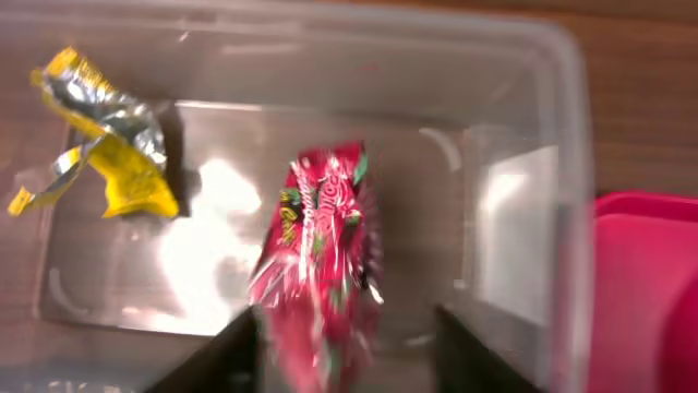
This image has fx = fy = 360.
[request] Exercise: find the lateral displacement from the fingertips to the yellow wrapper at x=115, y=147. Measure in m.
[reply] left: 0.144m
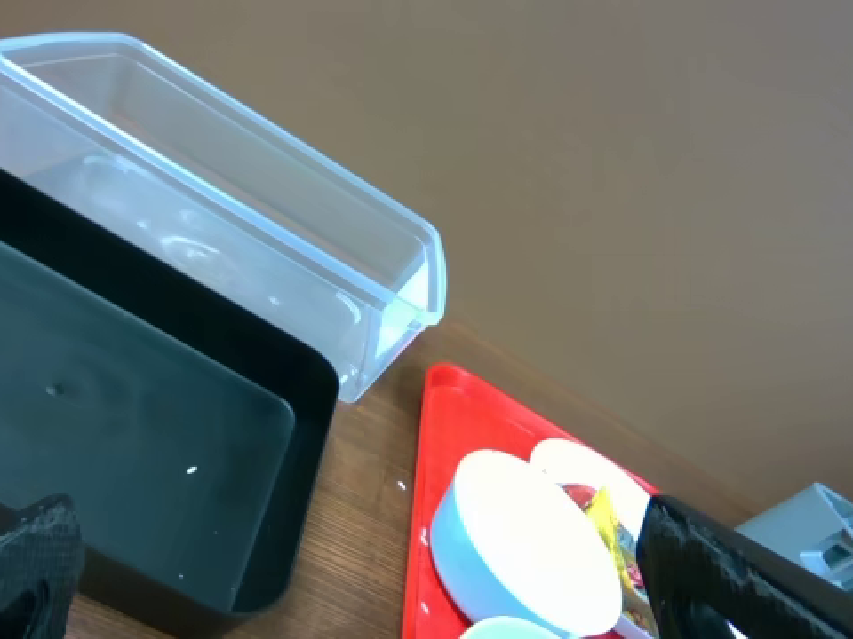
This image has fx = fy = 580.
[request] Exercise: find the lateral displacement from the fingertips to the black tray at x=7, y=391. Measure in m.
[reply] left: 0.170m
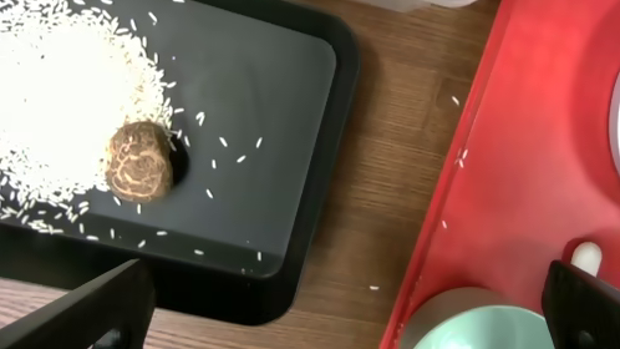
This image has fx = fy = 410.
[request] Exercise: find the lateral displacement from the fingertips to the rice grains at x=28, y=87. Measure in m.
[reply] left: 0.193m
